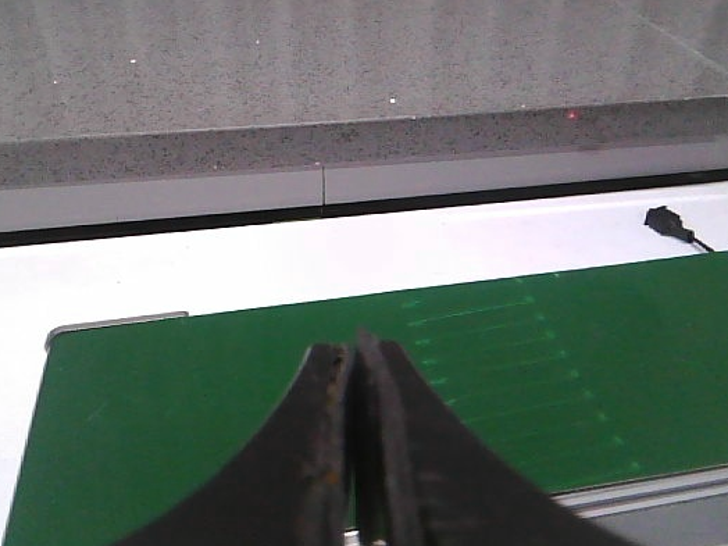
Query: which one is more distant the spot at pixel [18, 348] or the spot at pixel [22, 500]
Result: The spot at pixel [18, 348].
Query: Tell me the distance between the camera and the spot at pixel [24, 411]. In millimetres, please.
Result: About 436 millimetres.
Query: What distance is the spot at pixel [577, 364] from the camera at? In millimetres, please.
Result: About 378 millimetres.
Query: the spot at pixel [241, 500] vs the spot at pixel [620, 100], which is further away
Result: The spot at pixel [620, 100].
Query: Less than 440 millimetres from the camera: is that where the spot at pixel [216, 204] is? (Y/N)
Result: N.
